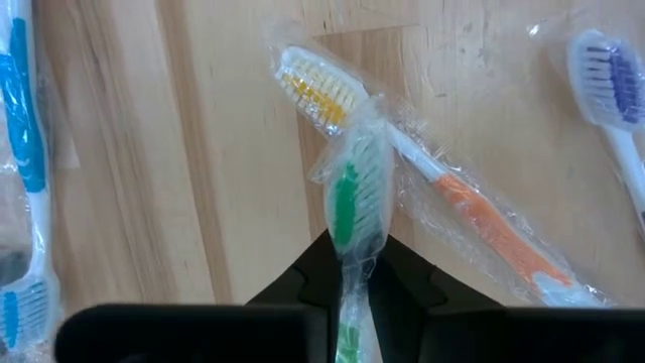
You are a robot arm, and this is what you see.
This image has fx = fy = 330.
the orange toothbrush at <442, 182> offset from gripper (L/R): 1.3 inches right
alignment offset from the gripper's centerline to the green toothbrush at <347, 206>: 0.2 inches left; 0.8 inches up
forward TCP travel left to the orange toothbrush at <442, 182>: 0.5 inches
